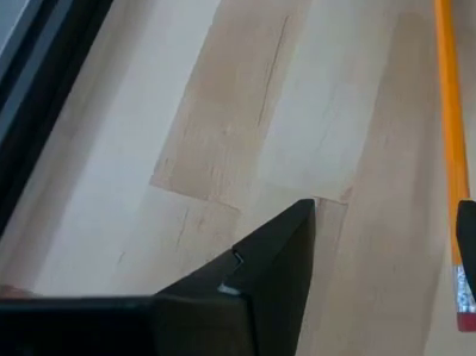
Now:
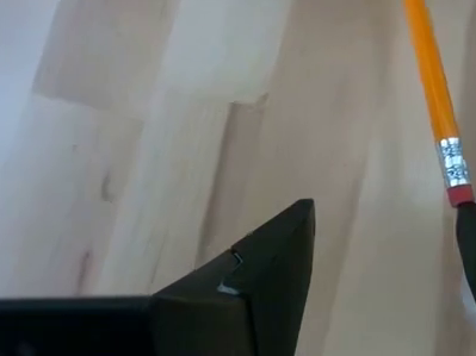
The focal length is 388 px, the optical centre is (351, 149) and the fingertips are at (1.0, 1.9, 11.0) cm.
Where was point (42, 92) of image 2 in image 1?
[157, 185]
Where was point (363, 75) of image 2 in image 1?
[436, 175]
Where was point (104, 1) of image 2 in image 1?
[213, 107]
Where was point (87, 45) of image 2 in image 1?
[197, 144]
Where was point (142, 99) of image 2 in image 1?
[242, 192]
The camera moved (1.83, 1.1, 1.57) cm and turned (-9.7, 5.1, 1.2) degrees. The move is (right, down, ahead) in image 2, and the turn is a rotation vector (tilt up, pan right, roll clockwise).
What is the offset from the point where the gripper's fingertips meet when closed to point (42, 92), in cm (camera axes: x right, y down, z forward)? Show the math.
In image 1: (157, 185)
Lens distortion: small
Without the rotation = (157, 185) rotated by (9.7, -5.1, -1.2) degrees = (112, 124)
Parallax in x = 112 - 42 = 70 px
Pixels from centre = 112 - 351 = -239 px
Depth = (focal length * move right - pixels from centre * move ahead) / parallax = (388 * 1.83 - (-239) * 1.57) / 70 = (710.04 - (-375.23)) / 70 = 1085.27 / 70 = 15.5 cm
Right of the camera: about -12.6 cm
Down from the camera: about -2.3 cm
From the fingertips = (right, down, depth) - fingertips = (-12.6, -2.3, 15.5) - (1.0, 1.9, 11.0) = (-13.6, -4.2, 4.5) cm
Between the fingers? no
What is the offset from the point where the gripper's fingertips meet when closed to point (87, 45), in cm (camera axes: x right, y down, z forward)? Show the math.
In image 1: (197, 144)
Lens distortion: small
Without the rotation = (197, 144) rotated by (9.7, -5.1, -1.2) degrees = (152, 80)
Parallax in x = 152 - 87 = 65 px
Pixels from centre = 152 - 351 = -199 px
Depth = (focal length * move right - pixels from centre * move ahead) / parallax = (388 * 1.83 - (-199) * 1.57) / 65 = (710.04 - (-312.43)) / 65 = 1022.47 / 65 = 15.7 cm
Right of the camera = (x - centre x) * depth / focal length = (87 - 351) * 15.7 / 388 = -10.7 cm
Down from the camera = (y - centre y) * depth / focal length = (45 - 149) * 15.7 / 388 = -4.2 cm
From the fingertips = (right, down, depth) - fingertips = (-10.7, -4.2, 15.7) - (1.0, 1.9, 11.0) = (-11.7, -6.1, 4.7) cm
Between the fingers? no
